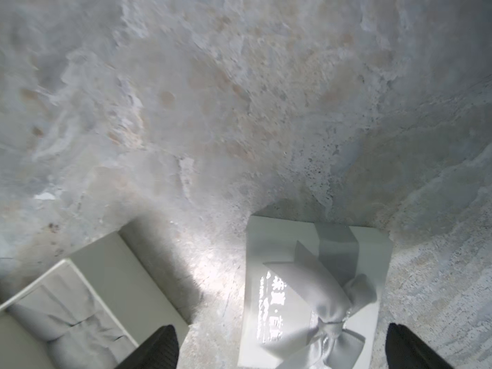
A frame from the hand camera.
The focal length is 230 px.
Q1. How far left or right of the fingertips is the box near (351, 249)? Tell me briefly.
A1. Roughly 3.6 cm to the right.

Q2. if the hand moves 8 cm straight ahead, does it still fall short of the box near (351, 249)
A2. No

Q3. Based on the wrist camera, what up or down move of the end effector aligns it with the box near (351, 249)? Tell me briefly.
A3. 1.8 cm up relative to the gripper axis.

